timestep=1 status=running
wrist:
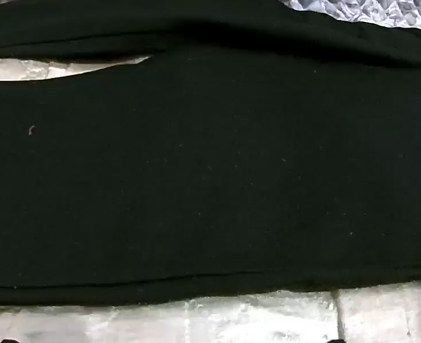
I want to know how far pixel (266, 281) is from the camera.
The camera sees pixel (266, 281) at a depth of 0.11 m.
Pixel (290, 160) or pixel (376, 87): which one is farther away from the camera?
As for pixel (290, 160) and pixel (376, 87), the farther away is pixel (376, 87).
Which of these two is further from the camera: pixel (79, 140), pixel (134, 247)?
Comparing how far pixel (79, 140) and pixel (134, 247) are from the camera, the farther is pixel (79, 140).
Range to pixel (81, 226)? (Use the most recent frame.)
The depth of pixel (81, 226) is 0.13 m.
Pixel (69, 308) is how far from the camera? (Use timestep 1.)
Looking through the camera, pixel (69, 308) is about 0.10 m away.
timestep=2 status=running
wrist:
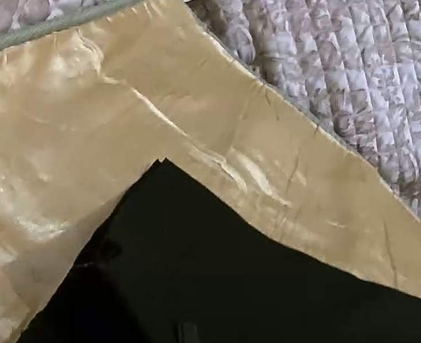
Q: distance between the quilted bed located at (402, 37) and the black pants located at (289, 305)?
A string stretched from the quilted bed located at (402, 37) to the black pants located at (289, 305) would measure 0.48 m.
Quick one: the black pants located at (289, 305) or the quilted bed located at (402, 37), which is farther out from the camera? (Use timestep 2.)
Seen from the camera, of the quilted bed located at (402, 37) and the black pants located at (289, 305) the further one is the quilted bed.
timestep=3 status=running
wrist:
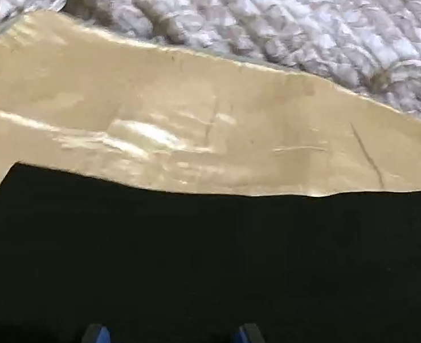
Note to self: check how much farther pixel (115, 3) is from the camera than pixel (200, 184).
Relative to the camera, pixel (115, 3) is deeper than pixel (200, 184) by 0.21 m.
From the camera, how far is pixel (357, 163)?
The camera is separated from pixel (357, 163) by 0.27 m.
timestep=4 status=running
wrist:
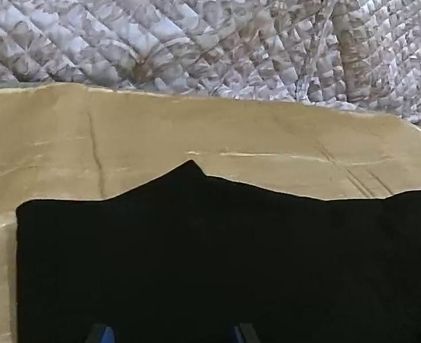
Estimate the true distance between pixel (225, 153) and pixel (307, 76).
Straight-line distance, pixel (225, 153) to pixel (307, 76): 0.36 m.
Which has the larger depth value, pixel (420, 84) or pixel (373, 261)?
Seen from the camera, of pixel (420, 84) and pixel (373, 261) the further one is pixel (420, 84).
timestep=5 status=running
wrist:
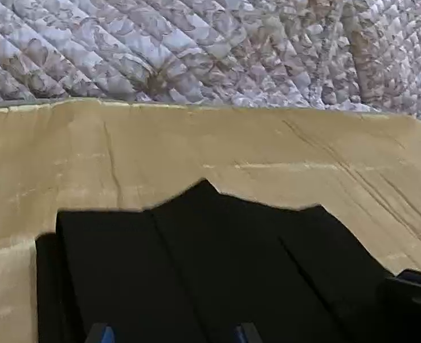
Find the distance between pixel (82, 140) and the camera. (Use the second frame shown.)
The z-distance from the camera to pixel (82, 140) is 0.20 m.
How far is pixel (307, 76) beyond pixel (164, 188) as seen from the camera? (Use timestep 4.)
The depth gap between pixel (164, 188) and the farther pixel (307, 76) is 0.39 m.
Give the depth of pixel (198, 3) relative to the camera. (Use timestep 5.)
The image puts pixel (198, 3) at a depth of 0.46 m.
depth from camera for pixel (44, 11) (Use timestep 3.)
Measured from the camera, pixel (44, 11) is 0.38 m away.
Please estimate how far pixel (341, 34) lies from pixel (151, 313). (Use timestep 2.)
Measured in 3D, the distance from pixel (341, 34) to pixel (151, 313) is 0.49 m.
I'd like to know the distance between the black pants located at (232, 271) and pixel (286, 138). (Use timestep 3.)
The vector from the black pants located at (232, 271) to pixel (286, 138) has a length of 0.17 m.
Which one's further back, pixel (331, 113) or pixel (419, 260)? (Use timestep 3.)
Seen from the camera, of pixel (331, 113) and pixel (419, 260) the further one is pixel (331, 113).
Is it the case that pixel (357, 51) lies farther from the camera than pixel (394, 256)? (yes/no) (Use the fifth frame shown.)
yes
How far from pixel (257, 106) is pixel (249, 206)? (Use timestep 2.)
Pixel (249, 206) and pixel (257, 106) are 0.17 m apart.
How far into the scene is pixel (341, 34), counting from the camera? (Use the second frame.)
Measured from the camera, pixel (341, 34) is 0.48 m away.
